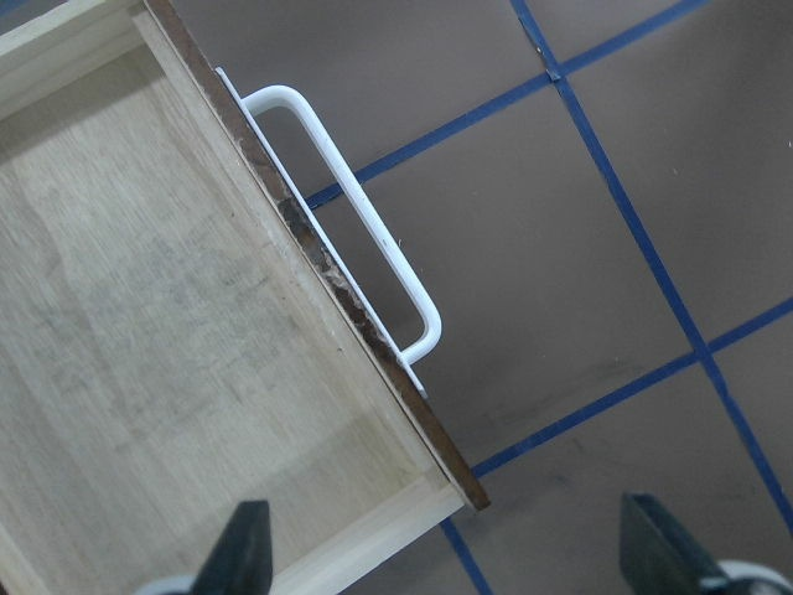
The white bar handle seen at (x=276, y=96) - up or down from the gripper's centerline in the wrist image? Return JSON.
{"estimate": "up"}

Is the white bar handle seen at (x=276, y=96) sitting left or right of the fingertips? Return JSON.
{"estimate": "left"}

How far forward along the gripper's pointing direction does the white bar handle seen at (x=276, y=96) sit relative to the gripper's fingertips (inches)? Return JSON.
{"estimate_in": 5.9}

